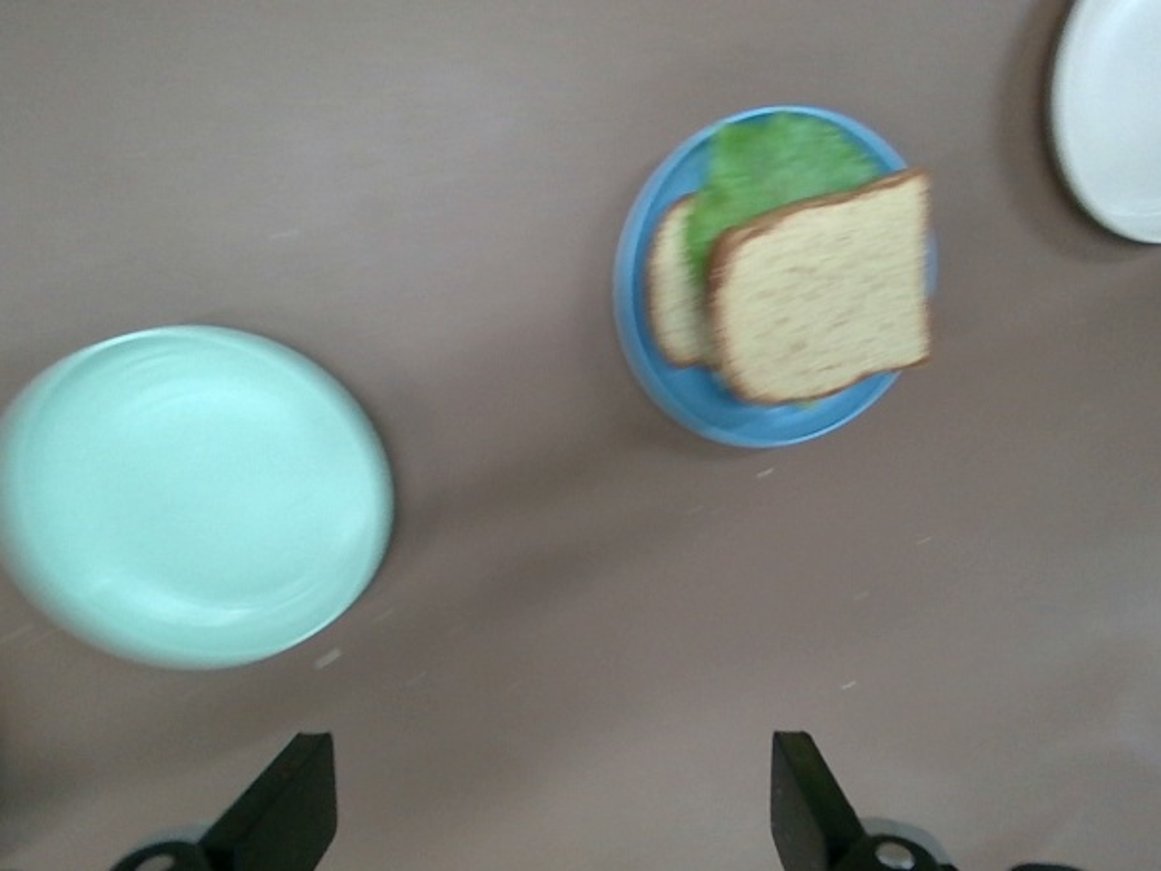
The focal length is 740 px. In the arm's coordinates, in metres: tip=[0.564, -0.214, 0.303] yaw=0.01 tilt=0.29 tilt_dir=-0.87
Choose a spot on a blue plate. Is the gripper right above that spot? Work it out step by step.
Blue plate: at (787, 420)
Spot straight below the gripper: (491, 417)
Offset right in the picture ≈ 0.190 m
Offset up in the picture ≈ -0.011 m
Picture right, in the arm's axes = (cos(yaw), sin(yaw)) = (cos(0.01), sin(0.01)) = (1.000, 0.010)
Picture up, in the arm's axes = (-sin(yaw), cos(yaw)) = (-0.010, 1.000)
Move = offset right · picture right + offset up · picture up = 0.190 · (1.000, 0.010) + (-0.011) · (-0.010, 1.000) = (0.190, -0.009) m
Target = tip + move = (0.564, -0.214) + (0.190, -0.009) = (0.754, -0.223) m
Length of the move = √(0.190² + (-0.009)²) = 0.190 m
Lined up (within 0.02 m)? 0.190 ≥ 0.02, so no
